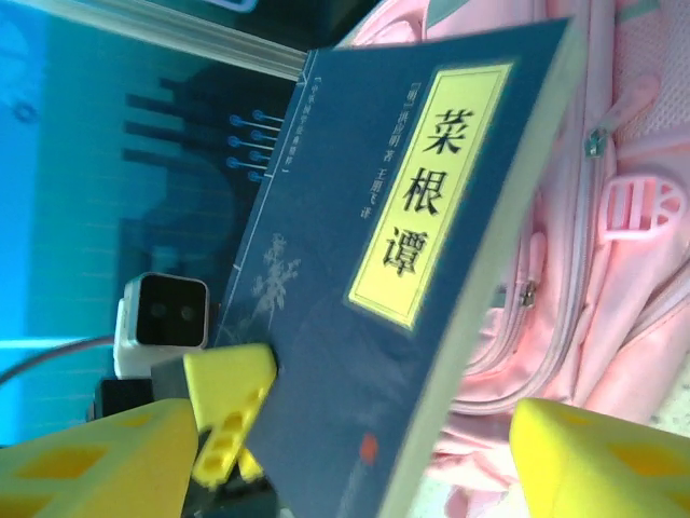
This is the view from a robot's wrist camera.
The overall length of the yellow title label works out to 0.086m.
